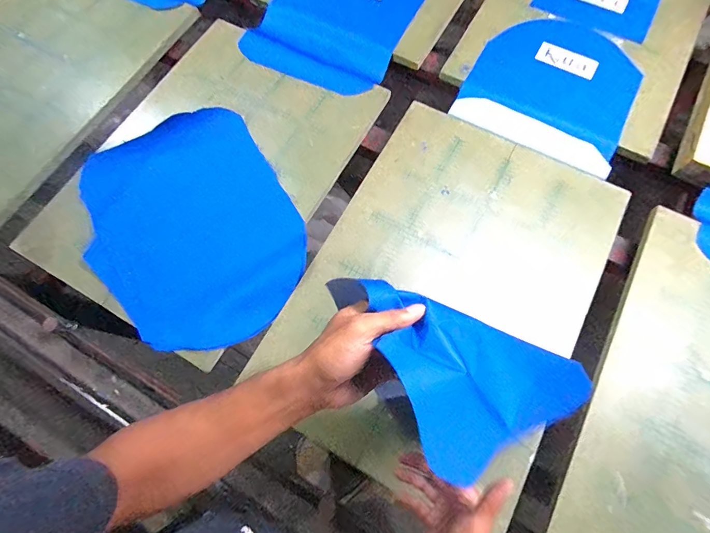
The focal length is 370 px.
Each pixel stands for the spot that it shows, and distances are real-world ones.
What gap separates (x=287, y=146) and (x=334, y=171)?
0.351 feet

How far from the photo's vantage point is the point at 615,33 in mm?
808

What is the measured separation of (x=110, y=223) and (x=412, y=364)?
647mm

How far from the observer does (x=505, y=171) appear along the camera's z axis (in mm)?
708

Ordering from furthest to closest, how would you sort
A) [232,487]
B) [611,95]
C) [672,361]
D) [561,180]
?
[611,95] → [561,180] → [672,361] → [232,487]

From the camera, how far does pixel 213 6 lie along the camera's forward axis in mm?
947

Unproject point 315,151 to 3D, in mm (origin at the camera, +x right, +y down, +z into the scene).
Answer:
(-78, -227, 738)

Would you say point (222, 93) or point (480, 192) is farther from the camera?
point (222, 93)

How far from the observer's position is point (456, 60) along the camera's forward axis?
2.641 ft

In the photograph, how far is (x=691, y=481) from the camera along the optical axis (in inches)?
20.79

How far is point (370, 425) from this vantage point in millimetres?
564

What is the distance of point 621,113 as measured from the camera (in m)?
0.75

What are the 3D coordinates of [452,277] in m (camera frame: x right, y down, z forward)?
(0.172, 0.019, 0.660)

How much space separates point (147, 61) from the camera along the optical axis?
844 mm

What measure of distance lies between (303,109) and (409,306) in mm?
583

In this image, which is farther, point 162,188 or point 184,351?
point 162,188

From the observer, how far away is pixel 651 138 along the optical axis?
0.72 m

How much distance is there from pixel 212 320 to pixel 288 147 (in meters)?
0.36

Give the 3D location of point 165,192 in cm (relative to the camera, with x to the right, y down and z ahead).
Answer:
(-35.6, -14.0, 70.1)

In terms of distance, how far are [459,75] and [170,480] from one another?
2.793 feet

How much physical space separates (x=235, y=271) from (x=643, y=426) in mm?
688

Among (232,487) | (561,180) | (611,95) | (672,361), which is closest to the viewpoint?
(232,487)

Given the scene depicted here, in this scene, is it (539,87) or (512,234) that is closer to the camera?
(512,234)
